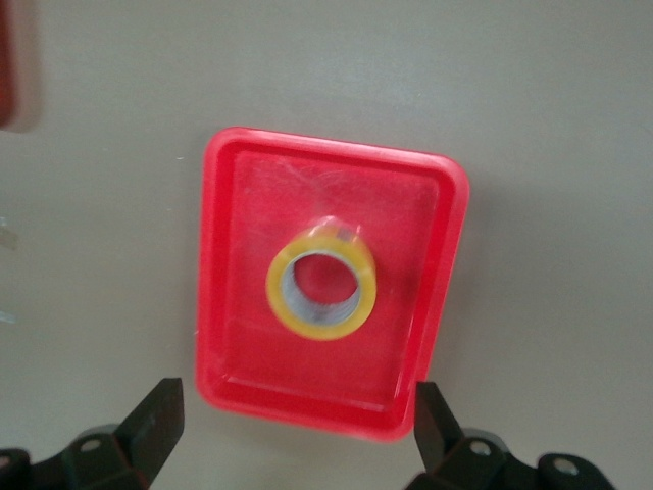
Operator: If a list named the tape as the compact one and the plain red tray at <270, 183> as the bulky one, would the list contain an error?
Robot: No
Operator: Would someone be mistaken to describe the tape as smaller than the plain red tray at <270, 183>?
Robot: No
